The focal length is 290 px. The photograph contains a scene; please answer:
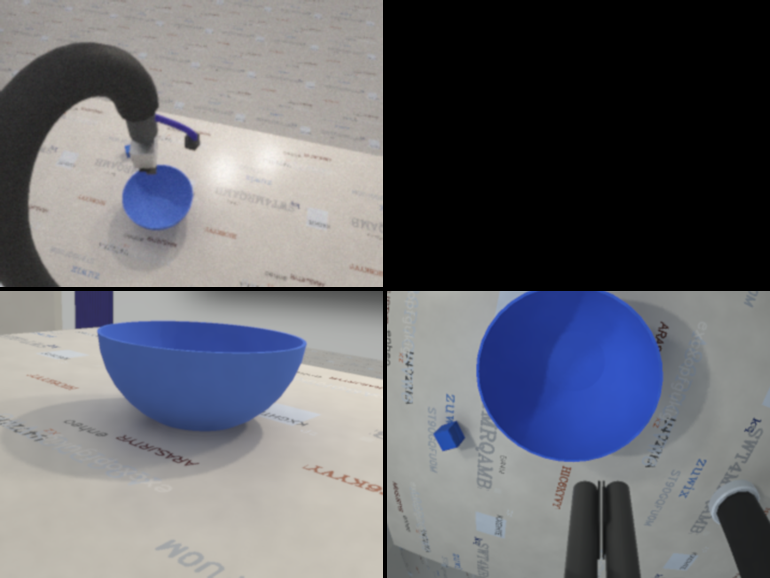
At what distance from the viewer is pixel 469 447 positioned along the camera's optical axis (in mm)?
425

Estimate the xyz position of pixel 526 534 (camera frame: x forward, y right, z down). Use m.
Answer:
(0.510, -0.098, 0.184)

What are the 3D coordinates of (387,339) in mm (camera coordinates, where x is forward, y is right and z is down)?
(349, -285, -135)

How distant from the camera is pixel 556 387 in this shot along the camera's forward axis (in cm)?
36.4

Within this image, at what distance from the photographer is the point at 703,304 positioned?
300 mm

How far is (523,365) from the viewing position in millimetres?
343

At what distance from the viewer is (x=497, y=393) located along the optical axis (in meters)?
0.32

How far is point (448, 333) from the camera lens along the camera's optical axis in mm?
342

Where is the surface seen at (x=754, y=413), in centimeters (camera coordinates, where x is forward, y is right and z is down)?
(36.1, 25.1, -3.0)

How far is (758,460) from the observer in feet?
1.31

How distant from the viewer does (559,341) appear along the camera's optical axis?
335 mm

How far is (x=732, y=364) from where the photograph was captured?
1.091ft
